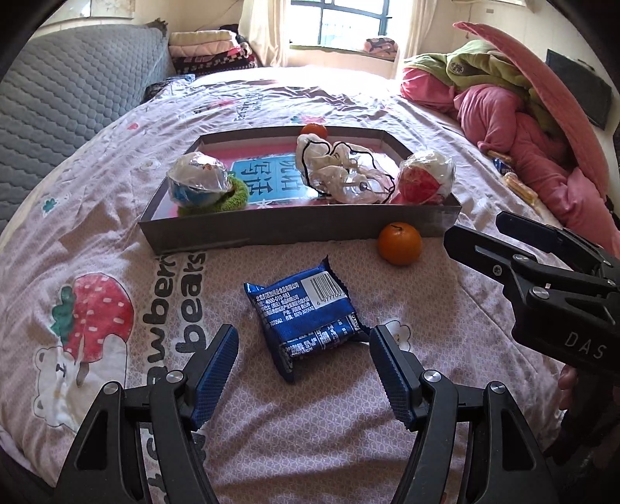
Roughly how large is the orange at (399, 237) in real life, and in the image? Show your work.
True span ≈ 3.6 cm
Edge pixels: (399, 221), (399, 266)
Span in the image = 266 - 221 = 45 px
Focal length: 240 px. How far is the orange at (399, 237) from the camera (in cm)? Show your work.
Depth = focal length · true span / span in the image = 240 · 3.6 / 45 = 19.2 cm
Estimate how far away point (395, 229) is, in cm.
18.2
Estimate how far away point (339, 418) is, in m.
0.116
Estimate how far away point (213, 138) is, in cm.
31.7
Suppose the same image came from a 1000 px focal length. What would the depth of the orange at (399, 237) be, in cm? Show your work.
Depth = focal length · true span / span in the image = 1000 · 3.6 / 45 = 80.0 cm
